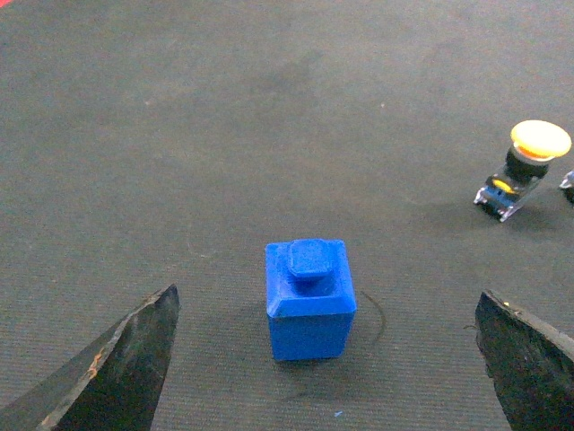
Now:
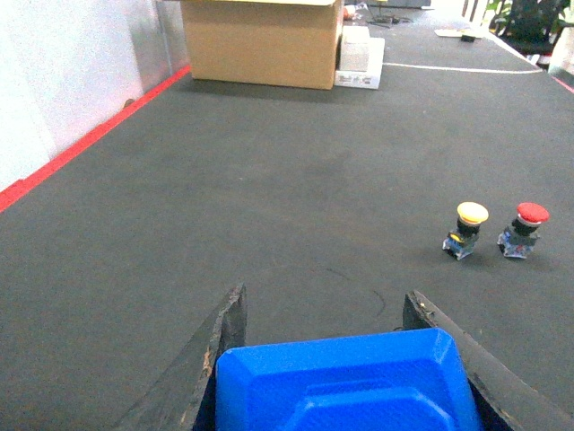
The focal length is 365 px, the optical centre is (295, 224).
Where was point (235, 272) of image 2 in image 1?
[118, 275]
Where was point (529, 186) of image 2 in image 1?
out of view
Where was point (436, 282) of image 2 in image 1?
[470, 266]
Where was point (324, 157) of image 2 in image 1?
[279, 62]
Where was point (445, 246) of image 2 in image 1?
[479, 199]
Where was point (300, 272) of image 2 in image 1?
[233, 266]
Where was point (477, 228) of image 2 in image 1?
[545, 168]
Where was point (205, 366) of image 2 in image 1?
on the gripper
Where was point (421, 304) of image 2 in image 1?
on the gripper
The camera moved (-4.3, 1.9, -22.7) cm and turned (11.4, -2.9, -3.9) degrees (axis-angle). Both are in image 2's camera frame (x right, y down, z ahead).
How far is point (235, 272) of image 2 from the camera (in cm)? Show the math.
Match in image 1: (118, 275)
Lens distortion: small
Without the rotation = (118, 275) rotated by (-11.4, 2.9, 3.9) degrees = (127, 338)
Shift in x = 127 - 235 = -108 px
Pixels from centre = 127 - 295 = -168 px
Depth = (focal length · move right - pixels from centre · move ahead) / shift = (365 · (-4.3) - (-168) · (-22.7)) / (-108) = (-1569.5 - 3813.6) / (-108) = -5383.1 / (-108) = 49.8 cm
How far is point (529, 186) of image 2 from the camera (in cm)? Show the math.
Match in image 1: out of view, so can't triangulate
Depth ≈ 69.9 cm
